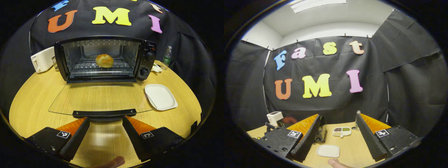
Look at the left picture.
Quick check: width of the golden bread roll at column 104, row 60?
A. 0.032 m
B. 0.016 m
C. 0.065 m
C. 0.065 m

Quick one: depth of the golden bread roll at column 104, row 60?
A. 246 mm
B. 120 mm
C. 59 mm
A. 246 mm

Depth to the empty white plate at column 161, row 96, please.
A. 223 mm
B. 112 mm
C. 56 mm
A. 223 mm

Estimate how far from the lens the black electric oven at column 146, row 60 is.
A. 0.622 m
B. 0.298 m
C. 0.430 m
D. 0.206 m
D. 0.206 m

